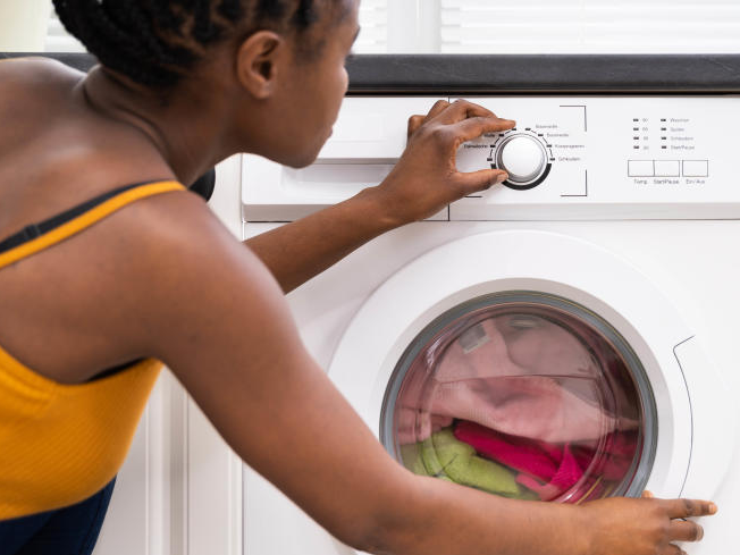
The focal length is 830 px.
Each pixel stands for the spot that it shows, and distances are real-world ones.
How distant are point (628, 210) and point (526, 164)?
0.42ft

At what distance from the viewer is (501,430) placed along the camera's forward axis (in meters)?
1.00

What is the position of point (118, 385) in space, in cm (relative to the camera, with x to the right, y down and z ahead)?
(-18, 8, 62)

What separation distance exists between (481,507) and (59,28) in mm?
1493

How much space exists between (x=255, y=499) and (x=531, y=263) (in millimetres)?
402

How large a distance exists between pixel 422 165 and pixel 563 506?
363 millimetres

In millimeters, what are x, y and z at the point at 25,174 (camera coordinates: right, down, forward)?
(-222, -67, 554)

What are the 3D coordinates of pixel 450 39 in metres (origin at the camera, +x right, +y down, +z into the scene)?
(0.16, -0.48, 1.68)

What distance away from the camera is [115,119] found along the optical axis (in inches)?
23.5

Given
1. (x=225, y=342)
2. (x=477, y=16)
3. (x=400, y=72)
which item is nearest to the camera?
(x=225, y=342)

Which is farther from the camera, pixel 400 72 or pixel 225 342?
pixel 400 72

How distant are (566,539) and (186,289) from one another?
1.32 ft

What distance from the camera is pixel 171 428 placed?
37.2 inches

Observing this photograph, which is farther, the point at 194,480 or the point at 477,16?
the point at 477,16

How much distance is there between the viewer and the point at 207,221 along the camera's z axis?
55 centimetres

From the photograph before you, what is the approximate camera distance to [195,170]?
677mm

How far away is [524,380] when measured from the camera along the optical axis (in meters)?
1.00

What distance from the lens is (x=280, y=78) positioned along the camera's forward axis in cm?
59

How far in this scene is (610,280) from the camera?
87 centimetres

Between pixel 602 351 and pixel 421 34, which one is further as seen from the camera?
pixel 421 34

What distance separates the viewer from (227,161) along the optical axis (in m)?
0.93

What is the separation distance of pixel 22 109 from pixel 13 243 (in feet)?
0.45

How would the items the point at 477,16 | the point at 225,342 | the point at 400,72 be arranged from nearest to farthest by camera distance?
the point at 225,342 < the point at 400,72 < the point at 477,16
